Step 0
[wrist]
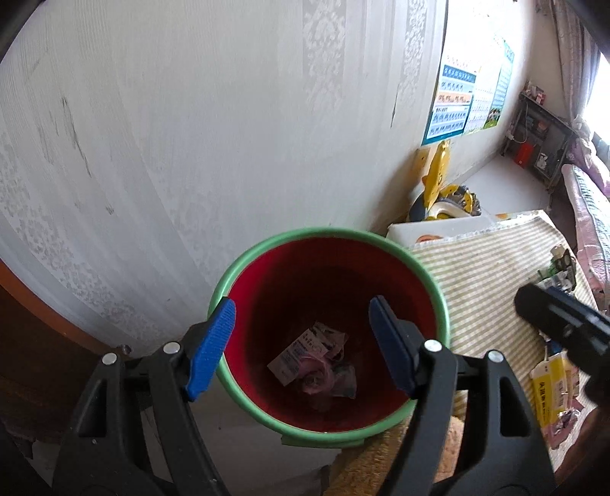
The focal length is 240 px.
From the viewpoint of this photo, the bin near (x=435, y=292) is 21.9 cm away.
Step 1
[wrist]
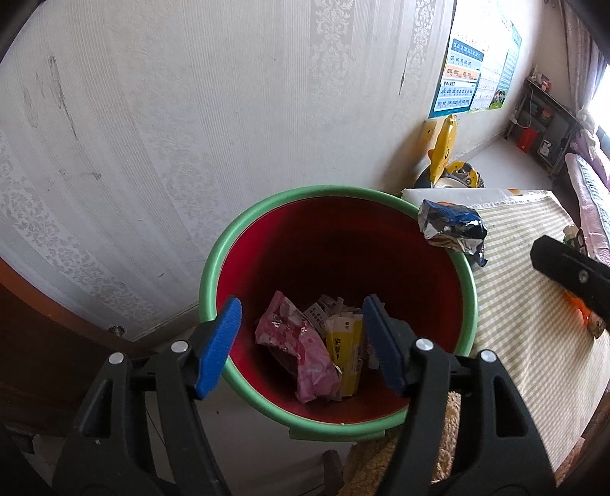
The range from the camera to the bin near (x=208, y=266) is 18.3 cm.
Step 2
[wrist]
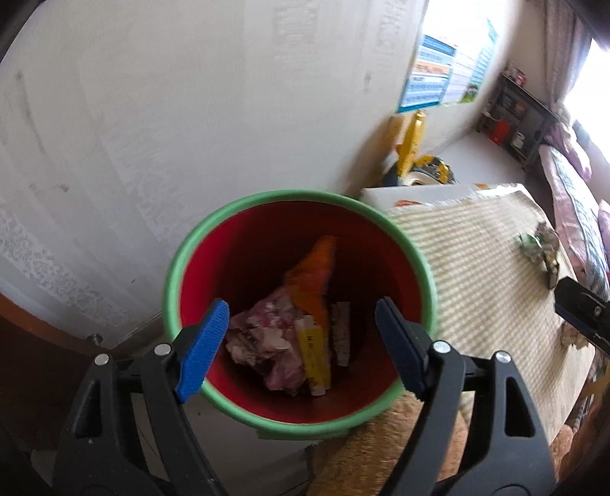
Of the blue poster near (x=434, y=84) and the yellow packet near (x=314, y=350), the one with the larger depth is the blue poster.
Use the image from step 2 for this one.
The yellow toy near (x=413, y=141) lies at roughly 61.3 cm from the camera.
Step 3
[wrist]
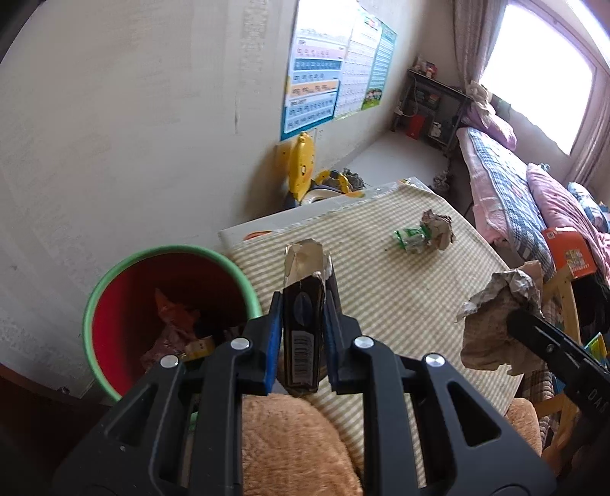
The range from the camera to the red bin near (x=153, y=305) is 32.8 cm.
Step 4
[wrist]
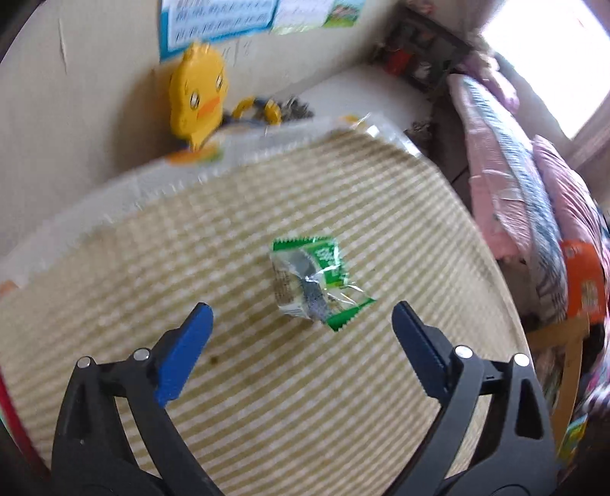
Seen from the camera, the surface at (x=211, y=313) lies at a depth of 10.6 cm.
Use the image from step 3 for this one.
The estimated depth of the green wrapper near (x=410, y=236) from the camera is 38.8 cm.
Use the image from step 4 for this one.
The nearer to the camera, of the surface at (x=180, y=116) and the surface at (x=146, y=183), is the surface at (x=146, y=183).
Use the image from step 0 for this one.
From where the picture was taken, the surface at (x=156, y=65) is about 17.4 cm away.
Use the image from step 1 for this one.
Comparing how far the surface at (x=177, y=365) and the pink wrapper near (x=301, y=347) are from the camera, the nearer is the surface at (x=177, y=365).
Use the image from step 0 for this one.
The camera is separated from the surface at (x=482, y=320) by 22.6 cm.
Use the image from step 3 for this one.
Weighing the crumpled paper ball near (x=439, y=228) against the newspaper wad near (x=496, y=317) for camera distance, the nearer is the newspaper wad.
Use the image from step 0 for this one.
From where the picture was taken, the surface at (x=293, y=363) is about 34.8 cm away.
